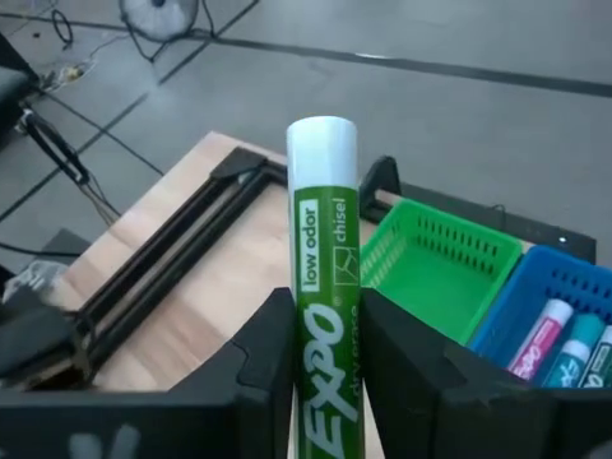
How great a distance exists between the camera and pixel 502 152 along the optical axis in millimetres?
1571

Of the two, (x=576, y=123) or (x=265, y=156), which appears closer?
(x=265, y=156)

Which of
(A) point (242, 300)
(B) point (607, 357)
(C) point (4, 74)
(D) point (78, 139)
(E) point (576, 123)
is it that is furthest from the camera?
(D) point (78, 139)

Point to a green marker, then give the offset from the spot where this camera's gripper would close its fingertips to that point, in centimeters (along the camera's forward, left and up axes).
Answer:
(324,242), offset (-1.6, 0.1, 1.6)

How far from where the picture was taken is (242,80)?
247.1cm

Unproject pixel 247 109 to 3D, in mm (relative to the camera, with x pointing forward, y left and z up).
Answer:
(2263, 321, 660)

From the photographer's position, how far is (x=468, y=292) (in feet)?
1.24

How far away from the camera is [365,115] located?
1.94 m

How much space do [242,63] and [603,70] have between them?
1.88 meters

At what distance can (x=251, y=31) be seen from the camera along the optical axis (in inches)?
112.39

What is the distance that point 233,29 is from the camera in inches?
116.29

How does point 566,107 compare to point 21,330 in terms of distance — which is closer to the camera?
point 21,330

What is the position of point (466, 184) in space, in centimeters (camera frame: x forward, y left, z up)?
(152.9, -57.7, 16.4)

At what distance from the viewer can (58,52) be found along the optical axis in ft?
11.66

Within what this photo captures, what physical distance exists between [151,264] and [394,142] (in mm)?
1448

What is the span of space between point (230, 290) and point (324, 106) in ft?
5.78

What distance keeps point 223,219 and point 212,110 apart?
6.640 ft

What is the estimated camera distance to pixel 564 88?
168.0 centimetres
